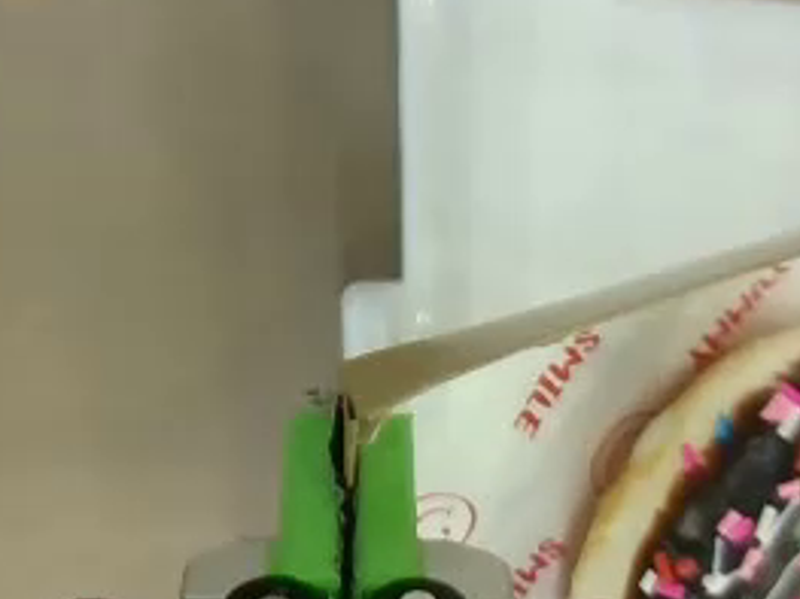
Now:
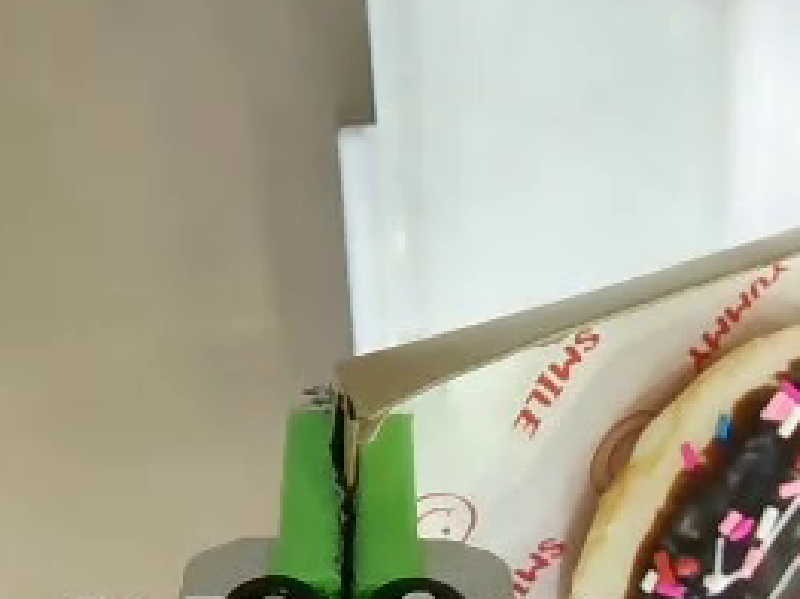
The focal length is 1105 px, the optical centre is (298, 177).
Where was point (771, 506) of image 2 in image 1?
moved
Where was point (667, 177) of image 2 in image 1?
out of view
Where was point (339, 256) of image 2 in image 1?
hidden
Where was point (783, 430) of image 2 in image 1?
moved
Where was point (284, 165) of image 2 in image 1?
[257, 328]
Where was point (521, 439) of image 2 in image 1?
moved
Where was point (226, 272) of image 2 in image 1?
[167, 470]
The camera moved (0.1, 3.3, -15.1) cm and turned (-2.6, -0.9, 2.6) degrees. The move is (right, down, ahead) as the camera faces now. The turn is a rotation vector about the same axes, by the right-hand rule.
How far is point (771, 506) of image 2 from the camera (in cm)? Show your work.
Match in image 1: it moved, so can't triangulate
Depth by eye ≈ 16.2 cm
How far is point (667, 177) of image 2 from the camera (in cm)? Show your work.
Match in image 1: out of view, so can't triangulate
Depth by eye ≈ 44.8 cm
